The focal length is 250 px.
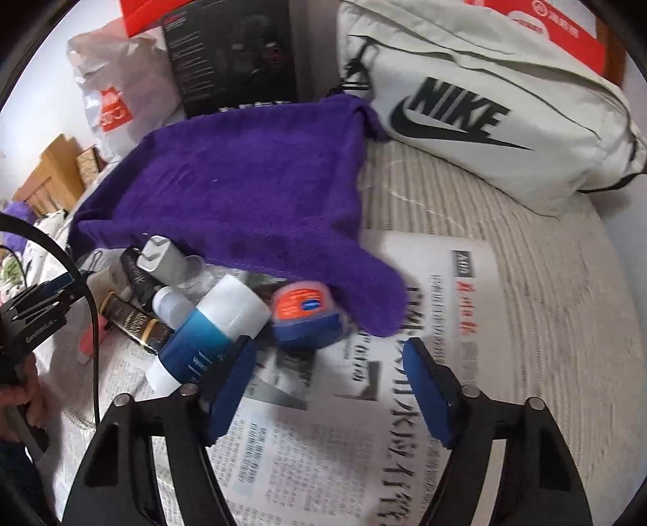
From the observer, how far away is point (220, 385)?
0.240 ft

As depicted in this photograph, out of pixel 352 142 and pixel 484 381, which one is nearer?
pixel 484 381

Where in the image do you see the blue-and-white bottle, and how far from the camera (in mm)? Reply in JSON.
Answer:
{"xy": [210, 332], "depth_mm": 110}

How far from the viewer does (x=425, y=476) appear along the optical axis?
88 mm

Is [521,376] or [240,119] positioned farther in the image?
[240,119]

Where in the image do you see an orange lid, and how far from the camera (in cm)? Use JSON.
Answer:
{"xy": [305, 316], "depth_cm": 12.5}

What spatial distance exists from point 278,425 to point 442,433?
0.086 m

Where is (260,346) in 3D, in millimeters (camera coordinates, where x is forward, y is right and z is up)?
(138, -40, -41)

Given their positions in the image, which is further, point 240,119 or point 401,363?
point 240,119

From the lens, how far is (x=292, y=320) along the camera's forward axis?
0.124 meters

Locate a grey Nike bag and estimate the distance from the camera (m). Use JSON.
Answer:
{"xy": [485, 113], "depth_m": 0.150}

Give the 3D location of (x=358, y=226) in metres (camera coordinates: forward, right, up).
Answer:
(0.152, 0.019, 0.031)

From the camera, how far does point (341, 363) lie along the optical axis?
0.130 meters

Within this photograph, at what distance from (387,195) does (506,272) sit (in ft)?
0.382

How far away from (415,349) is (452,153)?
20.8cm

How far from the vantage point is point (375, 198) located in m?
0.199

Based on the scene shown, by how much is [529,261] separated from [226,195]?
0.271 m

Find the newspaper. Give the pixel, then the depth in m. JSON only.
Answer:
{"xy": [324, 445], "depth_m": 0.105}

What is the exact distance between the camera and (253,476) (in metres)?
0.094

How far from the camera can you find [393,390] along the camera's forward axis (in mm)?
119

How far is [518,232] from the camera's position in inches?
6.84
